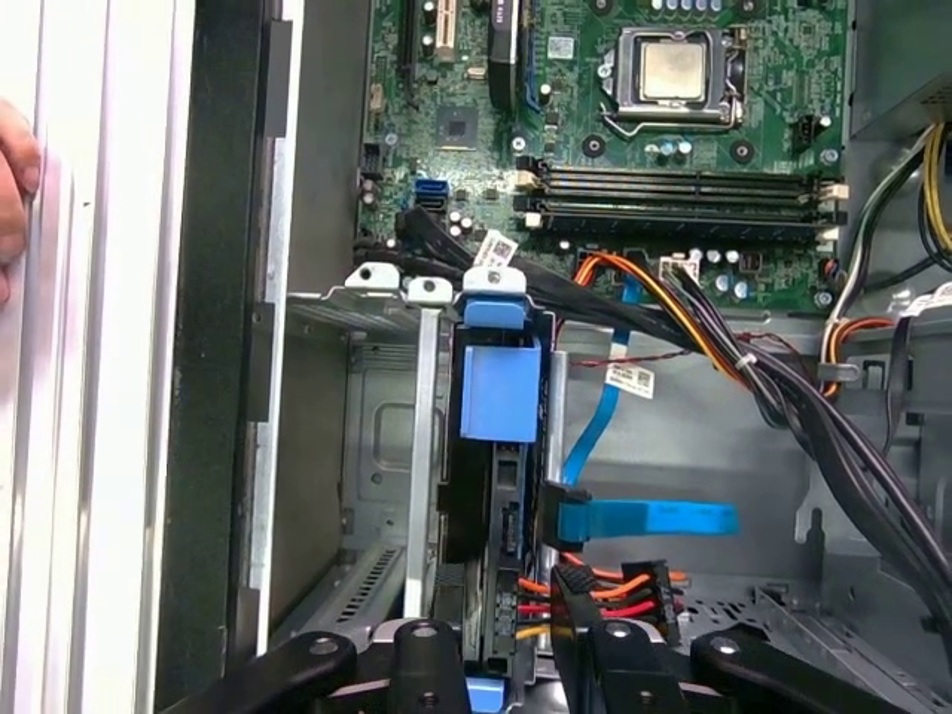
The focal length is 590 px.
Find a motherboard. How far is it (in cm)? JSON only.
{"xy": [652, 133], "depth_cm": 30.3}
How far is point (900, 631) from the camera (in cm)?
24.3
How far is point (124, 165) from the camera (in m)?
0.34
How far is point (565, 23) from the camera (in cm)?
30.7
